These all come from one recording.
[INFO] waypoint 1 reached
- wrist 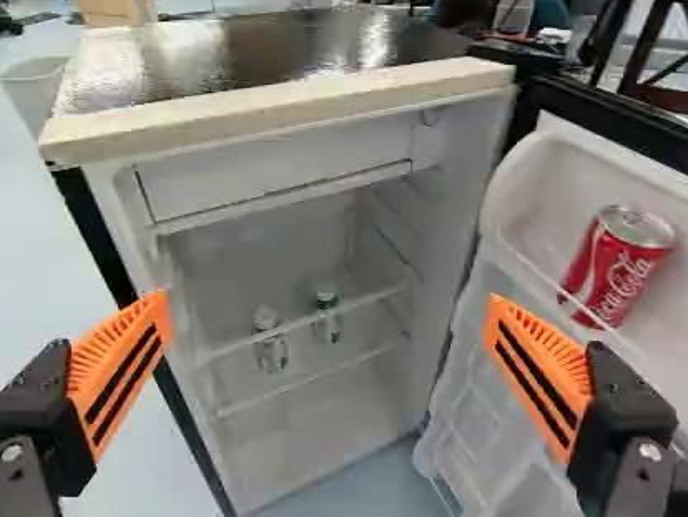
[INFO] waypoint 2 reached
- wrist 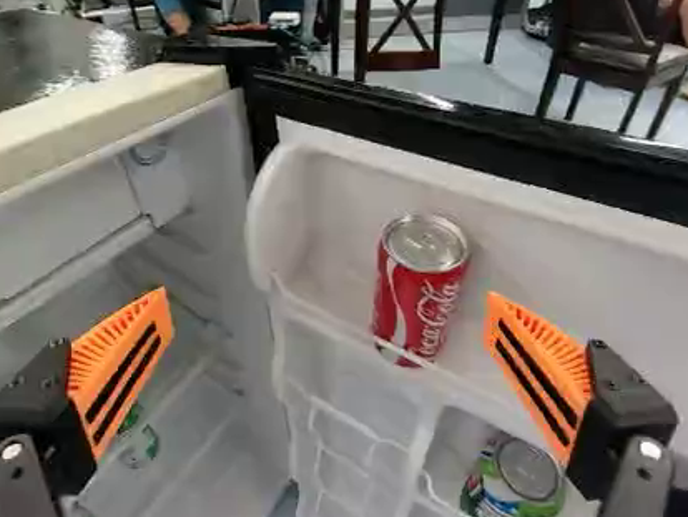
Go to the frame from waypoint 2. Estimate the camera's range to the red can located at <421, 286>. The red can located at <421, 286> has a depth from the camera of 23.7 centimeters.
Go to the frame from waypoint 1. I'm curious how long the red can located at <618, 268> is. The span of the red can located at <618, 268> along its longest direction is 10.9 centimeters.
